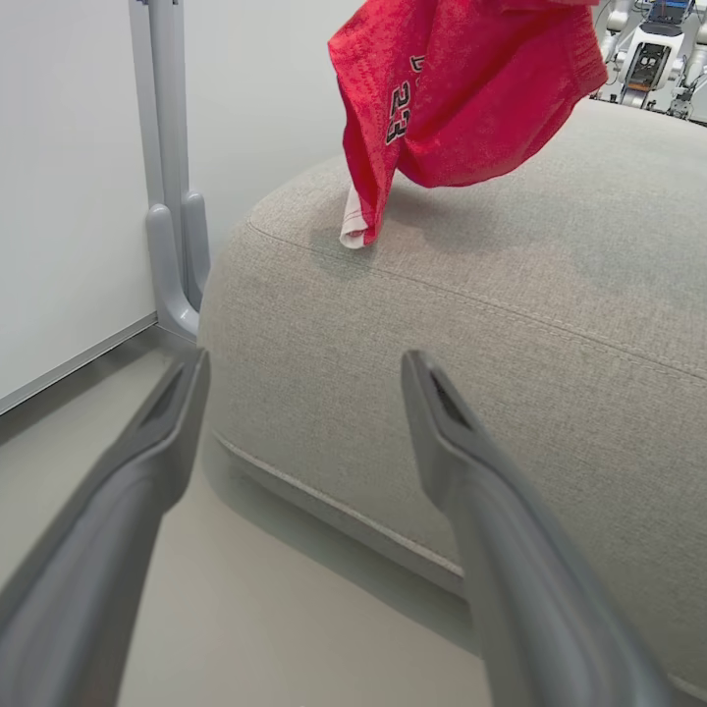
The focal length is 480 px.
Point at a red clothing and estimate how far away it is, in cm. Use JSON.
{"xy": [467, 72], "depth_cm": 31.0}
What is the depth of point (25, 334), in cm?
53.1
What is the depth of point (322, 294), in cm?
34.6
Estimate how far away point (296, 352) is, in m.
0.36
